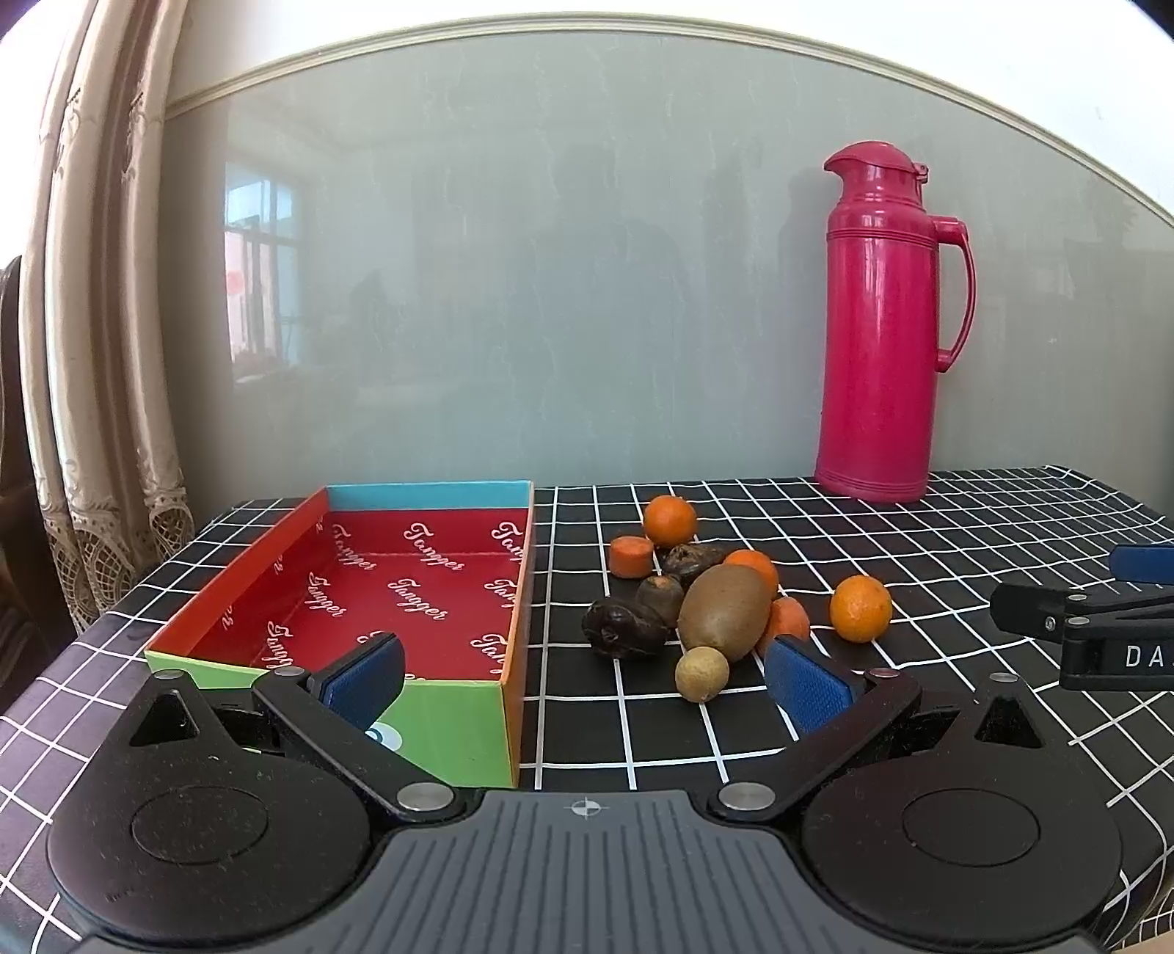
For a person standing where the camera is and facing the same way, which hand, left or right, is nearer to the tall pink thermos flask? right
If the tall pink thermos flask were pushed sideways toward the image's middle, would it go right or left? left
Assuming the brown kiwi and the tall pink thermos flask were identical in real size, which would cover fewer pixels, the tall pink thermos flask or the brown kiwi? the tall pink thermos flask
